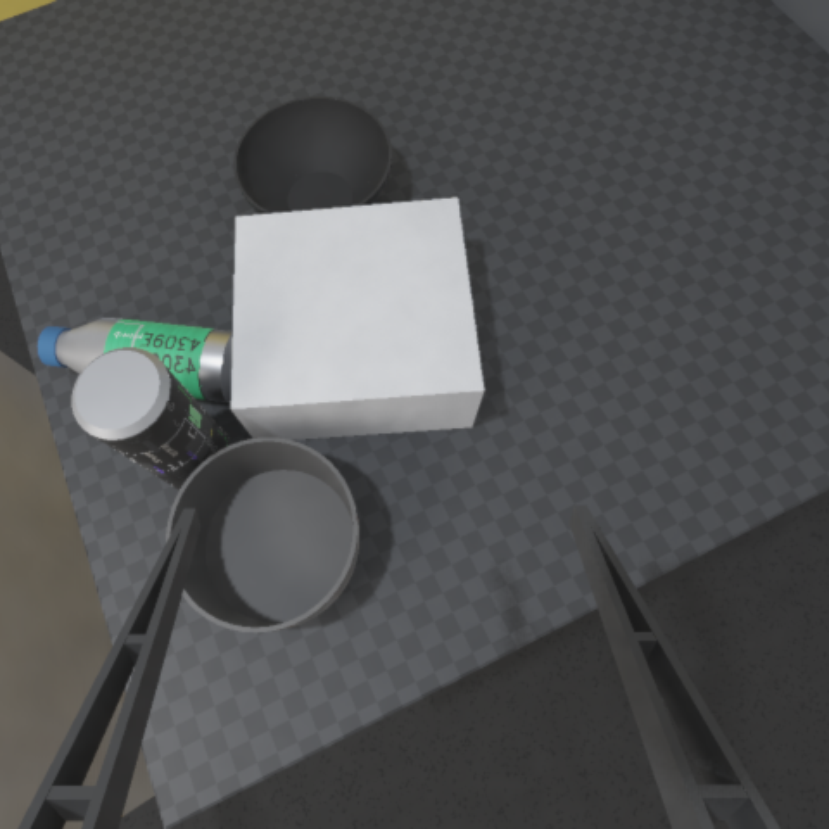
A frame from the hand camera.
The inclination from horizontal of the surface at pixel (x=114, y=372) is 0 degrees.
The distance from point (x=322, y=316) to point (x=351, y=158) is 195 mm.
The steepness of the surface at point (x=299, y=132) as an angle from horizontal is 56 degrees.
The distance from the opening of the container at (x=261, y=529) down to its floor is 57 mm.
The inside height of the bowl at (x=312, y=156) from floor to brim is 47 mm.
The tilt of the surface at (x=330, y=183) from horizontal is 0 degrees.
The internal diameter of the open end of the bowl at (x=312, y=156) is 121 mm.
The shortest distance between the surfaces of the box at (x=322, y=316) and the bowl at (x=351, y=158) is 6 mm.
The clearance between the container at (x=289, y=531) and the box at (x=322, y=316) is 17 mm.
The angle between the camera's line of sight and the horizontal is 70 degrees.
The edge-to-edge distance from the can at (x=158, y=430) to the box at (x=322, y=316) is 17 mm.
